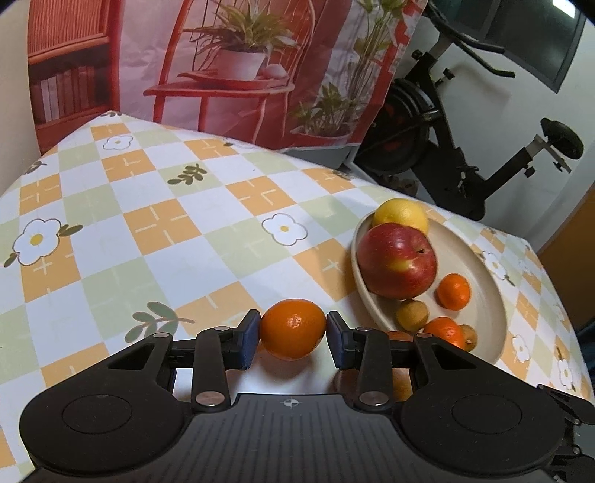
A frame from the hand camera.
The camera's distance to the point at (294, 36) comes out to 60.0 centimeters.
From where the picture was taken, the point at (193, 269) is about 20.1 centimeters away.
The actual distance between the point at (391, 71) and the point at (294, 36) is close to 53.3 centimeters.
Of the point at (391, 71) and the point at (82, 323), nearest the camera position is the point at (82, 323).
